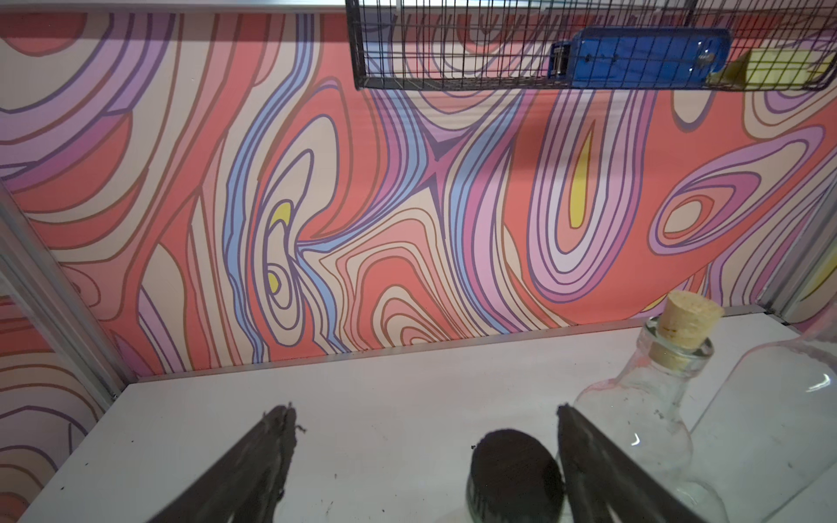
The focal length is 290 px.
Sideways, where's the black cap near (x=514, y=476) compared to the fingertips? Right: 0.029 m.
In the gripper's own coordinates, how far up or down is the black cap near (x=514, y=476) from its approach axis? Down: 0.010 m.
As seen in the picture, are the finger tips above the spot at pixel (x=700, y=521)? Yes.
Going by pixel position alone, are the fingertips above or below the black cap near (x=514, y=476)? Above.
